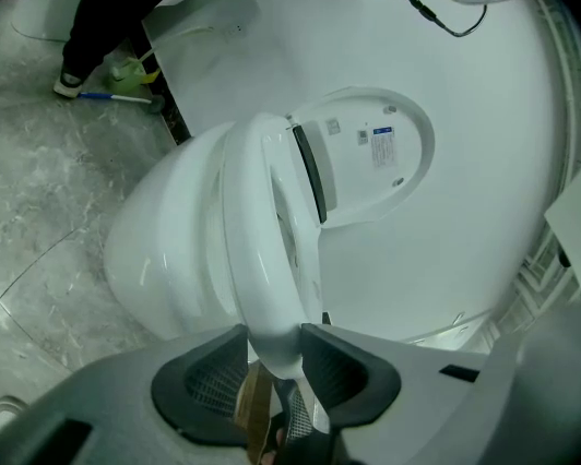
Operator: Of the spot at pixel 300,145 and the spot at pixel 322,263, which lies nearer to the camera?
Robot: the spot at pixel 300,145
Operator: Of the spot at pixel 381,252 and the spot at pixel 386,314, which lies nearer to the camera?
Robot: the spot at pixel 381,252
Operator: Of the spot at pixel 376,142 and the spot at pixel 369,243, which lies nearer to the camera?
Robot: the spot at pixel 376,142
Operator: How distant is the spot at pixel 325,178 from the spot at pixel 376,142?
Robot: 21.4 cm
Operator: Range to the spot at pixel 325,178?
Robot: 51.1 cm
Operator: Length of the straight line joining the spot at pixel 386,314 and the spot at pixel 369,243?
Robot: 71.4 cm
